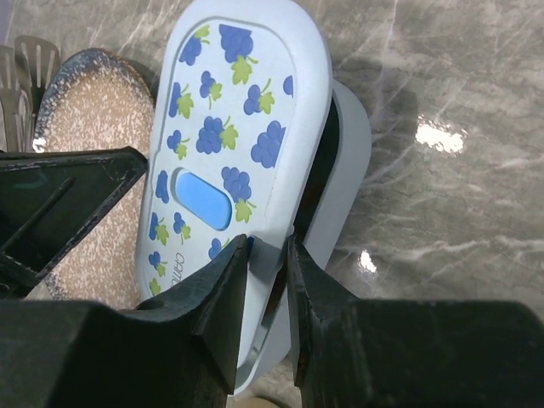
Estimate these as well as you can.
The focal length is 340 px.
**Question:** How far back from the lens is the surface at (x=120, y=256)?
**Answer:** roughly 309mm

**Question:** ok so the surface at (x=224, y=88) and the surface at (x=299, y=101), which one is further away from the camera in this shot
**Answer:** the surface at (x=224, y=88)

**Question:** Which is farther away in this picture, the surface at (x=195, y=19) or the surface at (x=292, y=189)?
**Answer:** the surface at (x=195, y=19)

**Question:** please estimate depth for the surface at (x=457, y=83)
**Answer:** roughly 151mm

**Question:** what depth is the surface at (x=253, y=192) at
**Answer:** roughly 142mm

